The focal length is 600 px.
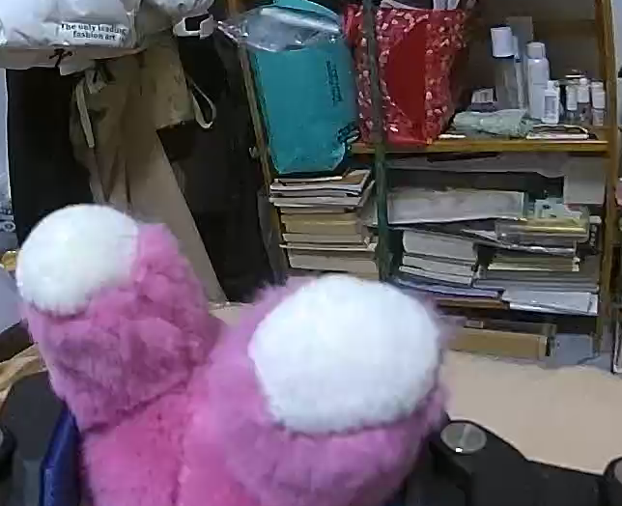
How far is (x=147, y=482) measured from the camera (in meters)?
0.077

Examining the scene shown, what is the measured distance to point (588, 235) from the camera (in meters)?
1.031

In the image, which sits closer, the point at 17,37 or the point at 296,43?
the point at 17,37

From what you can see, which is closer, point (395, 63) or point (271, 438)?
point (271, 438)

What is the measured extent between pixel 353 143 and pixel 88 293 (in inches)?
41.29

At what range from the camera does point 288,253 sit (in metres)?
1.261

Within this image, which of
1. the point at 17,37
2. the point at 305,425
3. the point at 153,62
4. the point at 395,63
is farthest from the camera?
the point at 153,62

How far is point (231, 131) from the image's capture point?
50.23 inches

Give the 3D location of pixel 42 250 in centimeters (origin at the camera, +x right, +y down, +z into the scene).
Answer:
(-3.9, 0.0, 8.1)

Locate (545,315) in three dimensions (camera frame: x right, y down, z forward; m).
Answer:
(0.471, 0.134, 1.132)

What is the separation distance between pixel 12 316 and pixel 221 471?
145.9cm

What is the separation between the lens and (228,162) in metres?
1.283

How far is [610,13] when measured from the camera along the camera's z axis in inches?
31.34

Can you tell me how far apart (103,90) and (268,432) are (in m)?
1.129

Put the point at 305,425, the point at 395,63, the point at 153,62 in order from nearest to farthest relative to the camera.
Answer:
the point at 305,425 < the point at 395,63 < the point at 153,62

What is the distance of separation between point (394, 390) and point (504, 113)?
105.7cm

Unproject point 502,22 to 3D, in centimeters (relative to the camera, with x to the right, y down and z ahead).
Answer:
(36.9, -41.2, 101.3)

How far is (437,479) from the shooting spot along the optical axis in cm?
8.2

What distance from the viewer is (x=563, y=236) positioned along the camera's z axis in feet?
3.431

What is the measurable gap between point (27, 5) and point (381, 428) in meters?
0.891

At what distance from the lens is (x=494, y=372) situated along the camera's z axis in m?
0.505

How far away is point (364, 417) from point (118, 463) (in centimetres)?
3.6
